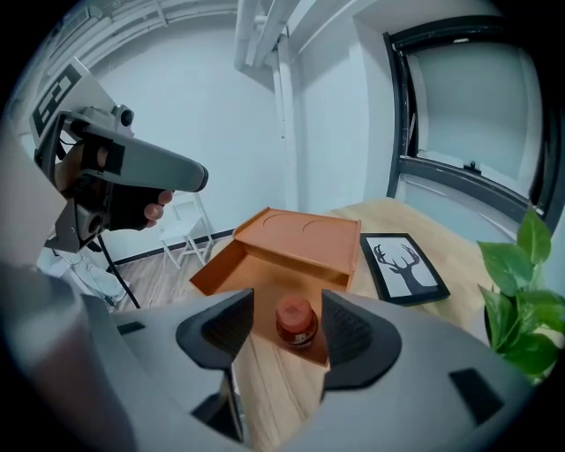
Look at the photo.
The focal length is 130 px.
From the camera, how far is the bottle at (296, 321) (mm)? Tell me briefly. 93 mm.
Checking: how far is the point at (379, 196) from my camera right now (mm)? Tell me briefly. That's 762 mm.
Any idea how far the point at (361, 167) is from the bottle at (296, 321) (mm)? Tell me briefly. It's about 826 mm.
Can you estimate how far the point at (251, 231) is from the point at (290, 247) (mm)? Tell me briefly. About 104 mm apart.
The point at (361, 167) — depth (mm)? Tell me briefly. Roughly 665 mm.
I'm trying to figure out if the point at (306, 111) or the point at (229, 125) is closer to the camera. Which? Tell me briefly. That's the point at (306, 111).
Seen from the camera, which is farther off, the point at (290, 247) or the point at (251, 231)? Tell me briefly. The farther one is the point at (251, 231).
